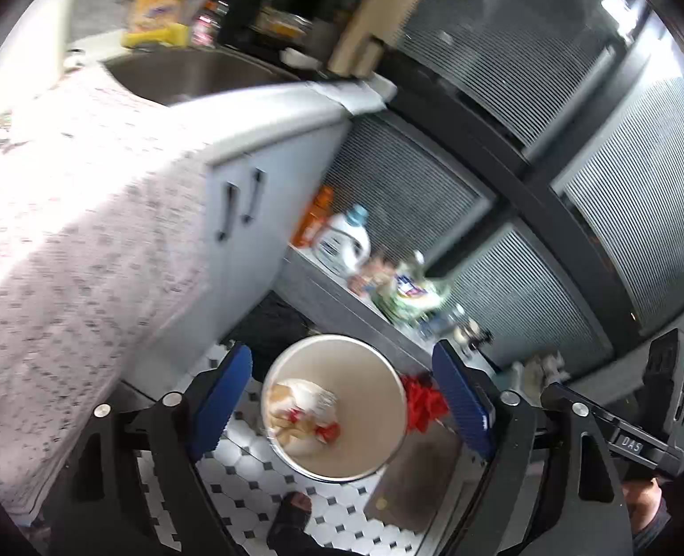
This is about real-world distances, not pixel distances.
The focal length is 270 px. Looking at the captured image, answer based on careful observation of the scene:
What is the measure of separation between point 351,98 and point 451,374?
1.843 ft

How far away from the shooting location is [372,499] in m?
0.865

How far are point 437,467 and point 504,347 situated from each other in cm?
69.9

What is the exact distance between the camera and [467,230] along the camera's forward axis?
74.2 cm

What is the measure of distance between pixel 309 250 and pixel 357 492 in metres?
1.005

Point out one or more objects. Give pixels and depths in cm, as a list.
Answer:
- round bin (376, 387): 48.4 cm

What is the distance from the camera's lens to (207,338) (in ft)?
2.572

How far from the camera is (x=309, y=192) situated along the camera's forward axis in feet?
2.306

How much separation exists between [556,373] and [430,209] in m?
0.818

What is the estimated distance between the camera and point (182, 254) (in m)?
0.321

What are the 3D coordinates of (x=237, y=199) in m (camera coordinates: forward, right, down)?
(0.395, -0.164, -0.124)

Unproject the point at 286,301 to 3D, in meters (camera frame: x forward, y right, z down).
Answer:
(1.157, -0.238, 0.103)

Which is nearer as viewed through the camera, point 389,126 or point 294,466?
point 294,466

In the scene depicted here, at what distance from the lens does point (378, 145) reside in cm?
71.0

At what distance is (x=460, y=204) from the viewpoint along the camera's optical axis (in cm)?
70.7

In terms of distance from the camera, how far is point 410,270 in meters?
0.825

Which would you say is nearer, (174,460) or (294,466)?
(174,460)

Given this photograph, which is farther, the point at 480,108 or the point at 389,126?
the point at 389,126
